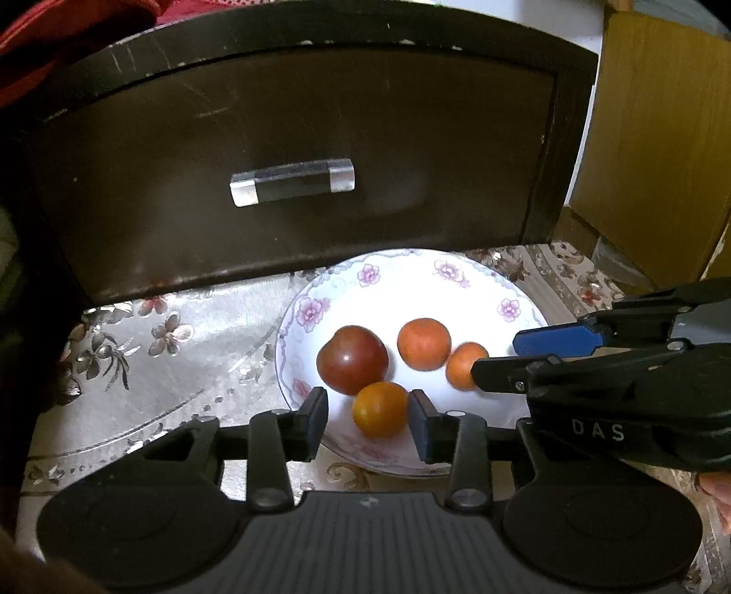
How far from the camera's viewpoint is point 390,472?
0.501 feet

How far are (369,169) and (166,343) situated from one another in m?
0.215

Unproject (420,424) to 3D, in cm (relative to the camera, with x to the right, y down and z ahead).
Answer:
(1.8, 3.8, 11.5)

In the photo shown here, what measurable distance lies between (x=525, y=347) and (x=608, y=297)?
0.181m

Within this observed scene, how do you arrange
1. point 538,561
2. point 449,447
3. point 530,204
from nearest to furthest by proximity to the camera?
point 538,561 < point 449,447 < point 530,204

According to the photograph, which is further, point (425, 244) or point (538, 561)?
point (425, 244)

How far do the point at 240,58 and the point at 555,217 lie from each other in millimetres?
331

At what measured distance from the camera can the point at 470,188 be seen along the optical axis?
279 millimetres

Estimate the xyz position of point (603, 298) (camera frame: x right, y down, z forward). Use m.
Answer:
(0.234, -0.019, 0.280)

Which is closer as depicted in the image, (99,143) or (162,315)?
(99,143)

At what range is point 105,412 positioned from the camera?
195 mm

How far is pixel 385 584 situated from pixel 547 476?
0.146 feet

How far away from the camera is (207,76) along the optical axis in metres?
0.167

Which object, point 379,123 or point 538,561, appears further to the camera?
point 379,123

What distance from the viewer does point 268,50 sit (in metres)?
0.166

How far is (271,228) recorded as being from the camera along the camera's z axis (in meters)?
0.266

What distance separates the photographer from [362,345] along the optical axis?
0.641 feet

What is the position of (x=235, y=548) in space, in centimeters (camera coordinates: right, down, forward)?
(-2.2, 3.9, 4.4)

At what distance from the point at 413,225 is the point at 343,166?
0.307 feet

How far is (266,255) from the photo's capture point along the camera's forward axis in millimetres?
283

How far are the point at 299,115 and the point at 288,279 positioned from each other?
138 millimetres

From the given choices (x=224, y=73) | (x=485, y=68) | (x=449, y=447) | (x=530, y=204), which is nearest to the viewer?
(x=449, y=447)

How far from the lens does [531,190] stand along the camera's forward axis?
0.292 metres
